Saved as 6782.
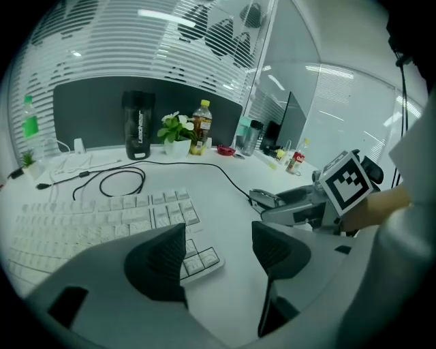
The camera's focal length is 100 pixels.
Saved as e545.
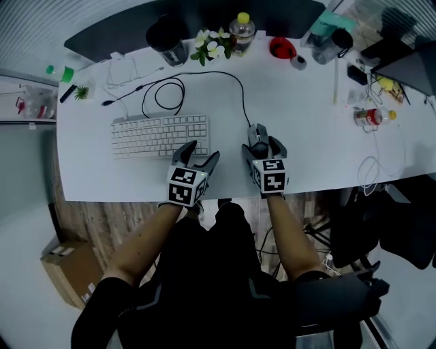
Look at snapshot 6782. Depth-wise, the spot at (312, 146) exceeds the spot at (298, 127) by 38.0 cm.
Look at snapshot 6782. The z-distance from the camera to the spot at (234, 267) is 11.0 cm.
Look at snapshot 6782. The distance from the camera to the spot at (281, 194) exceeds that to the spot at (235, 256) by 10.5 cm.
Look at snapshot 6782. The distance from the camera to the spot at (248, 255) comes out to 12.7 cm.
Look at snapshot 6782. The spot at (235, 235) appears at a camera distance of 15.4 cm.
